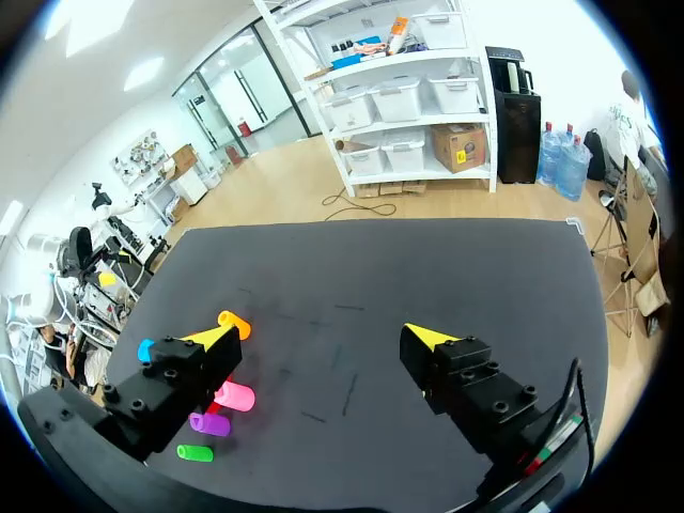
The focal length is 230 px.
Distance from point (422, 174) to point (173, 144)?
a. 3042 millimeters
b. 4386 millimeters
b.
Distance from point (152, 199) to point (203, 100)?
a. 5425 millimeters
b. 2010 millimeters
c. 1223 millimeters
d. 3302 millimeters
b.
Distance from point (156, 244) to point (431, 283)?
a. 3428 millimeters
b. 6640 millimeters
a.
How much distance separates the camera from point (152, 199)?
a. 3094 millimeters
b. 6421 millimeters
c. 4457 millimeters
a.
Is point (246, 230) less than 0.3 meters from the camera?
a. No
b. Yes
a.
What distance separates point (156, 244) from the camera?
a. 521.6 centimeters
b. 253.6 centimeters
b.
